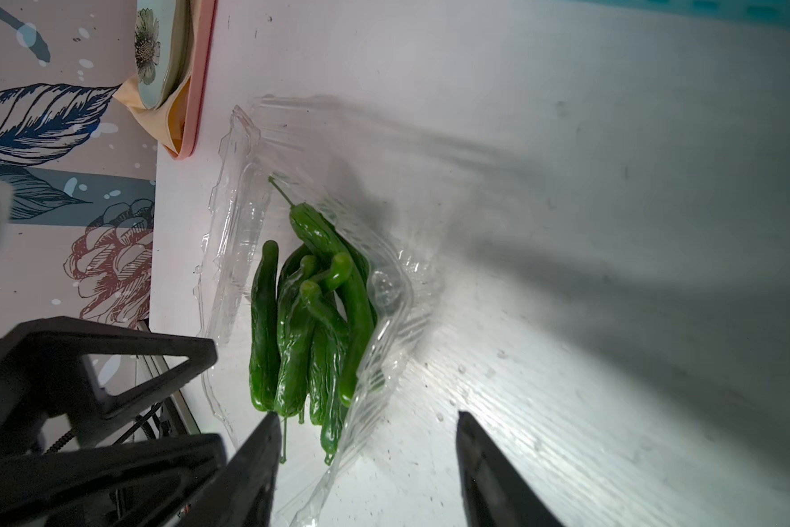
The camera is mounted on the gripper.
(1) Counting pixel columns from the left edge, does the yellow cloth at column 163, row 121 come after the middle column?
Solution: no
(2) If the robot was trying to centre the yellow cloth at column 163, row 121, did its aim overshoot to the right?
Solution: yes
